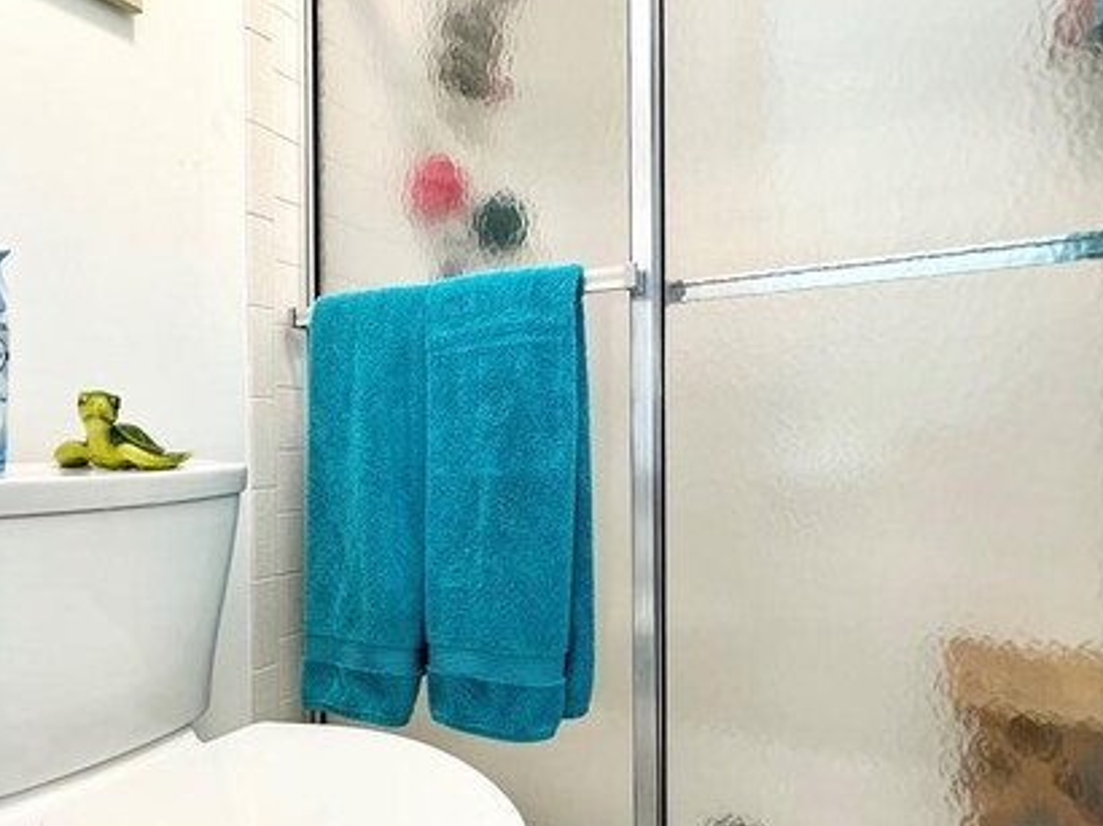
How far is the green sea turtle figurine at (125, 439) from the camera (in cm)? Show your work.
Edges: (54, 452), (189, 456)
True size ≈ 15.2 cm
Size in the image = √((189 − 54)² + (456 − 452)²) = 135 px
Focal length ≈ 800 px
Depth = focal length × true size / size in the image = 800 × 15.2 / 135 = 90.1 cm
